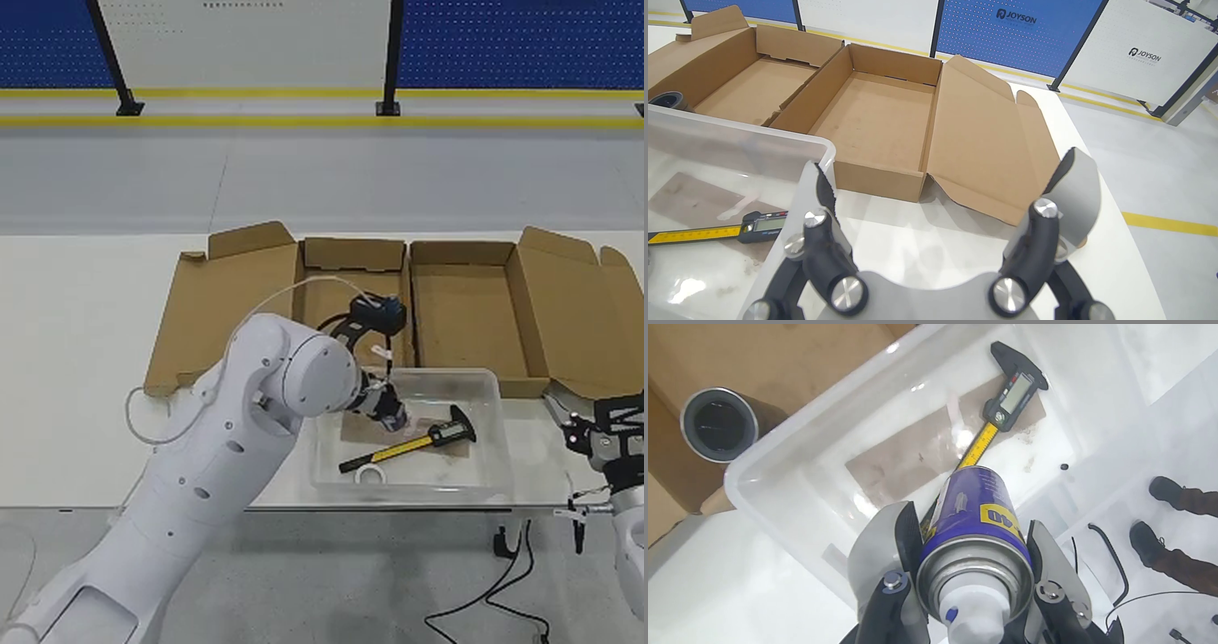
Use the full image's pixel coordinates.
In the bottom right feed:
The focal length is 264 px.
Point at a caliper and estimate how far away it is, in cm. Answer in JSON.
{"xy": [1011, 387], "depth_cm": 26.3}
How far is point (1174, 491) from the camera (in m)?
1.174
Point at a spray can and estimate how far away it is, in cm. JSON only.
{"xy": [969, 509], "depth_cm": 11.3}
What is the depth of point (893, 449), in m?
0.267
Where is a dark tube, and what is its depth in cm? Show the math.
Position in the image: (719, 425)
Edge pixels: (689, 445), (750, 397)
Size in the image = sqrt((750 - 689)^2 + (445 - 397)^2) = 78 px
True size: about 5.3 cm
Depth = focal length * true size / size in the image = 264 * 5.3 / 78 = 17.9 cm
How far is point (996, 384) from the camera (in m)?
0.275
